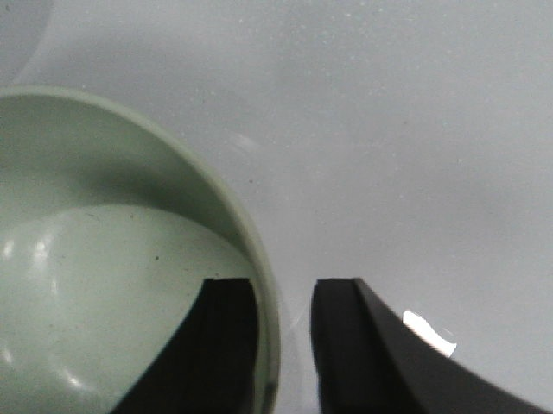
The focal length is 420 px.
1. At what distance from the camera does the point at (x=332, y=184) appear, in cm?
approx. 15.9 centimetres
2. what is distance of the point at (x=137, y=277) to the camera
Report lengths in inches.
approx. 6.6 inches
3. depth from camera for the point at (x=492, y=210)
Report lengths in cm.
approx. 15.0 centimetres
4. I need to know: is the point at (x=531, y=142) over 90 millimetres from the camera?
yes
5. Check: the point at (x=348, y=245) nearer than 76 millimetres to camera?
no
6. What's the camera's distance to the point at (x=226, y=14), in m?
approx. 0.161 metres
